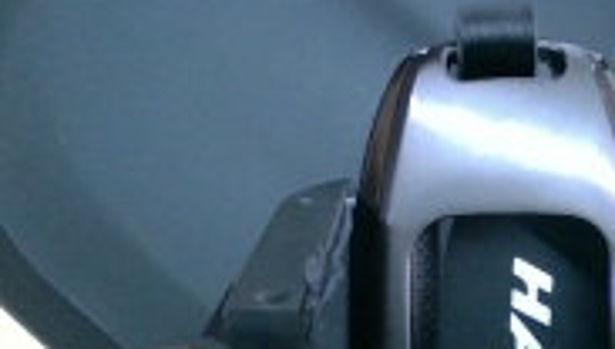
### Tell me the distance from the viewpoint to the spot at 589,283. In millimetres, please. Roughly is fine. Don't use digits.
Eighty-two millimetres

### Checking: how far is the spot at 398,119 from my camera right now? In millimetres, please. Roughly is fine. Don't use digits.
Ninety-two millimetres

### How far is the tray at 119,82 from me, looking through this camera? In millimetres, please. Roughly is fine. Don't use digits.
One hundred seventy-eight millimetres

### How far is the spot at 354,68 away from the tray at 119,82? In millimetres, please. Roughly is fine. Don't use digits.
Fifty-four millimetres

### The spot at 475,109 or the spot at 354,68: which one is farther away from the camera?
The spot at 354,68

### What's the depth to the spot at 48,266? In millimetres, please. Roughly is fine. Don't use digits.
One hundred seventy millimetres

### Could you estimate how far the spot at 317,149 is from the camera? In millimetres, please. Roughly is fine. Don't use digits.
One hundred sixty-eight millimetres

